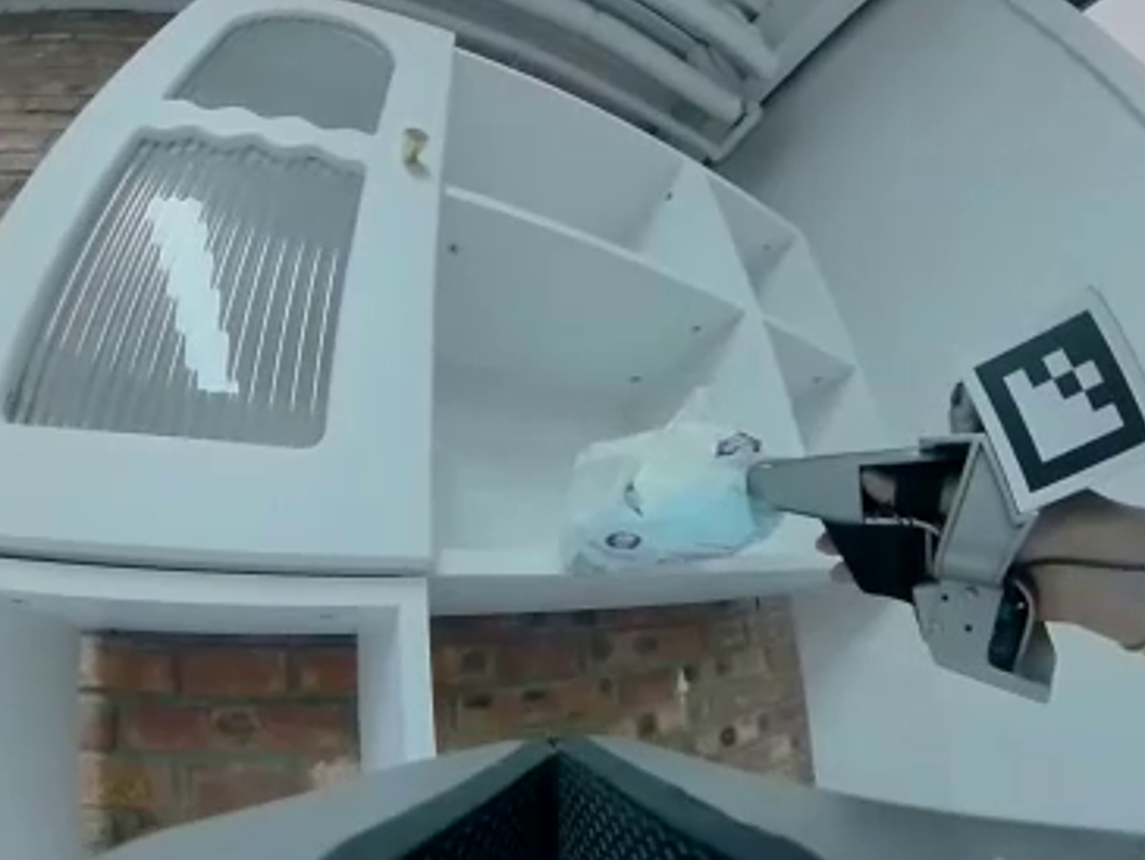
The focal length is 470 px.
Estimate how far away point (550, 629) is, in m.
0.63
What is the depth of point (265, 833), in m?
0.06
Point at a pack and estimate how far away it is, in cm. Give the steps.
Position in the image: (663, 497)
Endpoints: (567, 519), (747, 466)
Span in the image = √((747 − 567)² + (519 − 466)²) = 188 px
Actual span ≈ 11.0 cm
Distance from the camera = focal length × actual span / span in the image = 470 × 11.0 / 188 = 27.5 cm
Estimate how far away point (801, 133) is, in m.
1.06
